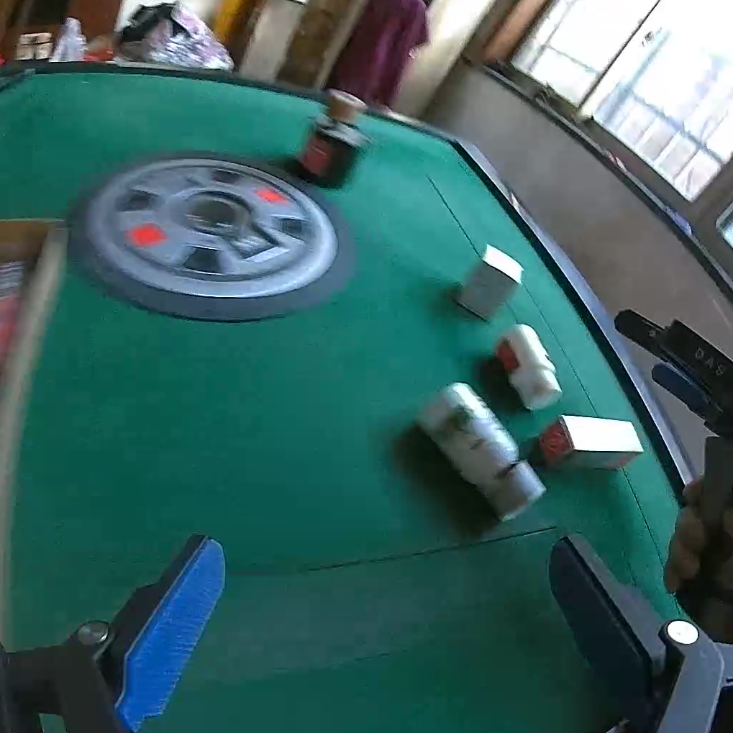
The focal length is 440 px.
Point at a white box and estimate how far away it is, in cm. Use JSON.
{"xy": [490, 281], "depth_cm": 33.7}
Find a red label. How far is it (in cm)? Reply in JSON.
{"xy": [509, 352], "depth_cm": 31.5}
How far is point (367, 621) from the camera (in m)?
0.184
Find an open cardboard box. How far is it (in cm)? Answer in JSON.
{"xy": [23, 378], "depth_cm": 15.7}
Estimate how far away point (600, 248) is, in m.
1.175
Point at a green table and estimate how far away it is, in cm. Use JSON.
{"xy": [282, 400], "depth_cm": 23.2}
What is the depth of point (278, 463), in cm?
21.0
